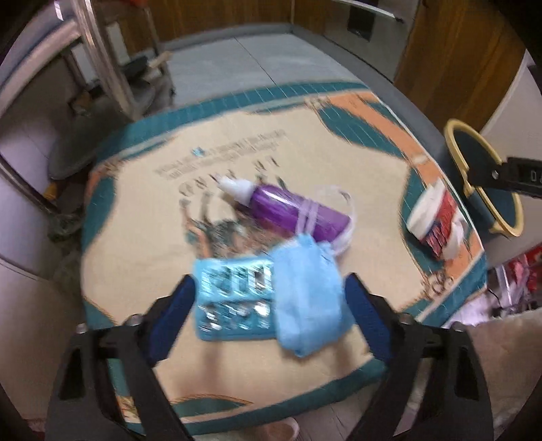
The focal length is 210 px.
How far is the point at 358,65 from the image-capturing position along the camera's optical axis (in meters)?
0.728

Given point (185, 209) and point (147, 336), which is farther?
point (185, 209)

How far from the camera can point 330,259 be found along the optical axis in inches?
6.06

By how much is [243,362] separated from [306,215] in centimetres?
13.3

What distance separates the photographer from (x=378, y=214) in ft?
0.662

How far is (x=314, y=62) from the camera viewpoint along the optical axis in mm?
838

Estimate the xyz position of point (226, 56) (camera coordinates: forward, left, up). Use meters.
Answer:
(0.879, 0.238, 0.929)

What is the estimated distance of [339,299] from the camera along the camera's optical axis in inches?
5.16

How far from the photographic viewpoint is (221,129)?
0.255 m

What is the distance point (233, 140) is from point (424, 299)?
28.6 centimetres

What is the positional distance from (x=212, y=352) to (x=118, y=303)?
109 millimetres

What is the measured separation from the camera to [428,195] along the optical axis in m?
0.181

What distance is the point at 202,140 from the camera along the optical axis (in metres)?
0.247

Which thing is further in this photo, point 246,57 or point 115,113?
point 246,57

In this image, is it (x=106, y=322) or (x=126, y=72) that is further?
(x=126, y=72)

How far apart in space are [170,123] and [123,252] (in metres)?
0.196

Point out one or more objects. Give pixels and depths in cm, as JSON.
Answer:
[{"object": "teal blister pack", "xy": [234, 299], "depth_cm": 15.8}, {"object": "folded blue face mask", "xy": [307, 295], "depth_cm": 12.8}, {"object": "patterned cushion", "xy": [142, 210], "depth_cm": 20.4}, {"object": "purple bottle", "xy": [291, 207], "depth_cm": 17.3}]

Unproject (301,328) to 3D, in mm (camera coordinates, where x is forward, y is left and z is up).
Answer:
(117, -21, -66)
